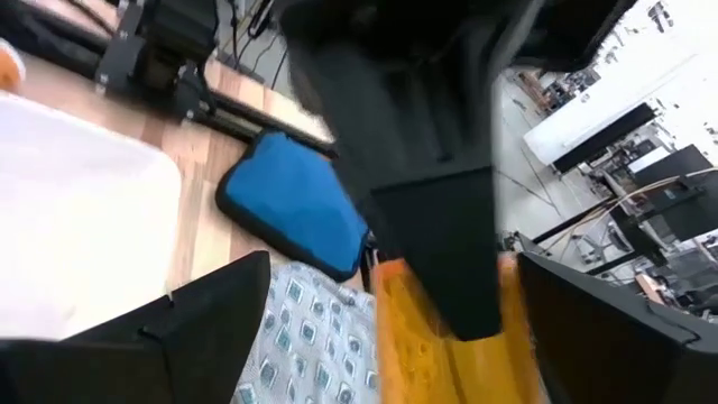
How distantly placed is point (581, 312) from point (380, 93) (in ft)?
0.21

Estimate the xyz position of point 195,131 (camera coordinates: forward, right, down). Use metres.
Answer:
(0.551, -0.247, -0.110)

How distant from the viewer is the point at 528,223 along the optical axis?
13.133ft

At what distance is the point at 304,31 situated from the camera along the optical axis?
0.08 metres

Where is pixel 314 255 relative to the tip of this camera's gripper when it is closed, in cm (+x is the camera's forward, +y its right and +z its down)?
(41.8, -7.5, 5.4)

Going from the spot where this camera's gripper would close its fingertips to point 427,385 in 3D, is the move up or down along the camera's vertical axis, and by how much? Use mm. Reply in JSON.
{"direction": "down", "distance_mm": 22}

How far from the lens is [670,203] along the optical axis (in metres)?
2.82

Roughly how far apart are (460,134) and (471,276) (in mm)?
30

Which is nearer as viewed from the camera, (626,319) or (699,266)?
(626,319)

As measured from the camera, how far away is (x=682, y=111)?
13.012ft

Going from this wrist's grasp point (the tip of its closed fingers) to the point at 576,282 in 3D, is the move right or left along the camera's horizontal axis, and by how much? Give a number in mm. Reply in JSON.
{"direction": "right", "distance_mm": 39}

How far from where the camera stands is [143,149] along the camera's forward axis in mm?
214

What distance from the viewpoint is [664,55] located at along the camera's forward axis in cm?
414.2

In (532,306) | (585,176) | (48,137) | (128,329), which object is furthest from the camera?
(585,176)

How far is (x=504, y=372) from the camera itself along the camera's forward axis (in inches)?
3.16

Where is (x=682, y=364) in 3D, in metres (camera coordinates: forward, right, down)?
(0.058, 0.052, 0.025)

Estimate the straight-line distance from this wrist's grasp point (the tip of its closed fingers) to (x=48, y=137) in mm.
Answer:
207

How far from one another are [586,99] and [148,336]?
5.72m

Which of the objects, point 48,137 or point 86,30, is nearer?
point 48,137

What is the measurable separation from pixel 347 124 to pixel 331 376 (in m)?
0.31

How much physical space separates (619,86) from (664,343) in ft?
18.37

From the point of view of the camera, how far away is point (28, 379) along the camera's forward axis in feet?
0.12

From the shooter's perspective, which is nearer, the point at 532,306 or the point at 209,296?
the point at 209,296

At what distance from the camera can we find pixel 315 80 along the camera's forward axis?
7.9 cm

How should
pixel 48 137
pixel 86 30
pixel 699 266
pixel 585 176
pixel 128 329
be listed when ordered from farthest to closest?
pixel 585 176 > pixel 699 266 > pixel 86 30 > pixel 48 137 > pixel 128 329

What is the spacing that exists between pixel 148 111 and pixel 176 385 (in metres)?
0.55

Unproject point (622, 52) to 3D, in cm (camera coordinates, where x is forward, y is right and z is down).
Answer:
(447.6, 325.1, -188.5)
